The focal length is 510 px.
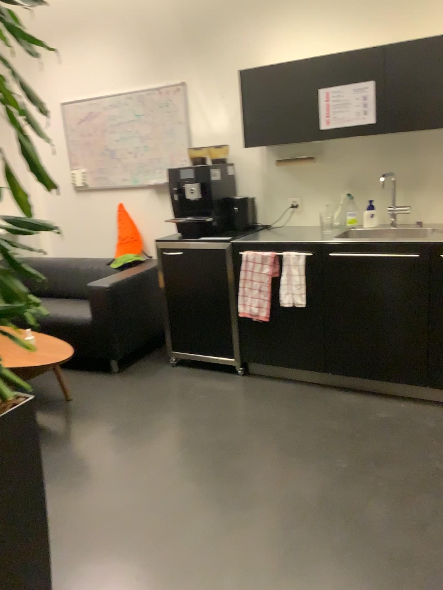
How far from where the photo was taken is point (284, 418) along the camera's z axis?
2.72 m

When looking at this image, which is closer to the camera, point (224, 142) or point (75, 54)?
point (224, 142)

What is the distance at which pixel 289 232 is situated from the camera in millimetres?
3374

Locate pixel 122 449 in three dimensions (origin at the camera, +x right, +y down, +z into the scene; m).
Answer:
(-0.49, 0.78, 2.54)

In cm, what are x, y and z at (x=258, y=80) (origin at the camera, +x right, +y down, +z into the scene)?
(22, -128, 302)

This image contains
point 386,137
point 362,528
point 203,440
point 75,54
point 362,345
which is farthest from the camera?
point 75,54

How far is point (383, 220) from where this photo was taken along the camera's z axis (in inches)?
125

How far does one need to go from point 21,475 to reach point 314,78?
248 cm

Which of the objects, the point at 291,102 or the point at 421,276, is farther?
the point at 291,102

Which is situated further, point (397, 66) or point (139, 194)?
point (139, 194)

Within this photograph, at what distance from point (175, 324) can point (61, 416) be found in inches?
38.7

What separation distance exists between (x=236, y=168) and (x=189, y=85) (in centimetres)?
68

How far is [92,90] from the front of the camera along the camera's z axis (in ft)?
13.0

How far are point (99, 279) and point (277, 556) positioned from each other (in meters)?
2.14

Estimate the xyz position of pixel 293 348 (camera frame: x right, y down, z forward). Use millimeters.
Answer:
(437, 321, 3065)

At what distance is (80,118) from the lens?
407 cm

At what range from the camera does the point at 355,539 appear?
1.83 m

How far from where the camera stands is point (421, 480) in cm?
212

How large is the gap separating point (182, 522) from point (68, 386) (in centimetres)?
164

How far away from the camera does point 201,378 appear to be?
10.9 feet

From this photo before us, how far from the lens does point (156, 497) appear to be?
85.1 inches

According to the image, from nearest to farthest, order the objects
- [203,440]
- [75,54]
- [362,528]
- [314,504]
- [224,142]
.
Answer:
[362,528] < [314,504] < [203,440] < [224,142] < [75,54]

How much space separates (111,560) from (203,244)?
73.7 inches
